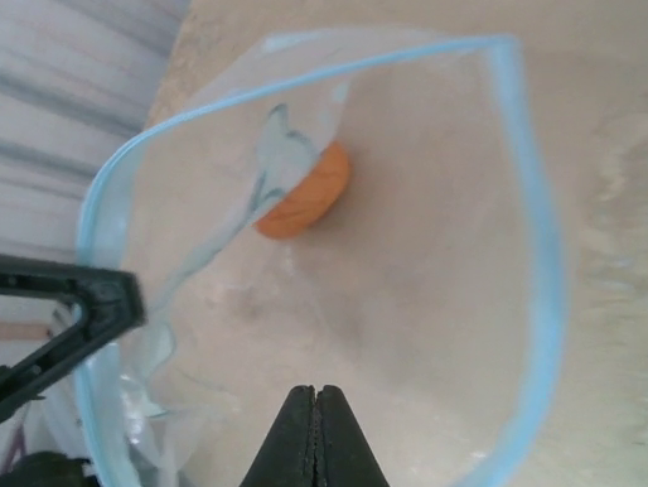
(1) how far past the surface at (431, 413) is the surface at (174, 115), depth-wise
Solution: around 8.7 inches
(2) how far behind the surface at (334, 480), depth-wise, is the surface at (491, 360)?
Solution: around 9.2 inches
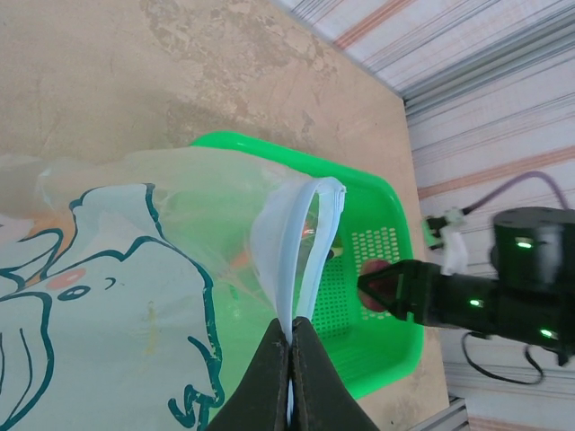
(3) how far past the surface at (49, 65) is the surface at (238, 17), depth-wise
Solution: around 7.8 inches
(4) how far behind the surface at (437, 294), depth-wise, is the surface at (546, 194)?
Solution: around 13.1 inches
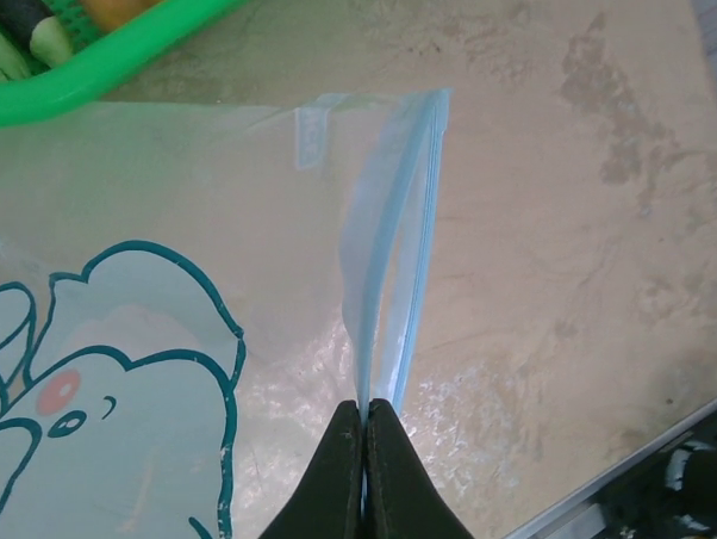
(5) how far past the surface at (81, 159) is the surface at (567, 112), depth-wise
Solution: around 6.1 inches
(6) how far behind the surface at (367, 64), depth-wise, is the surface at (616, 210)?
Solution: around 3.4 inches
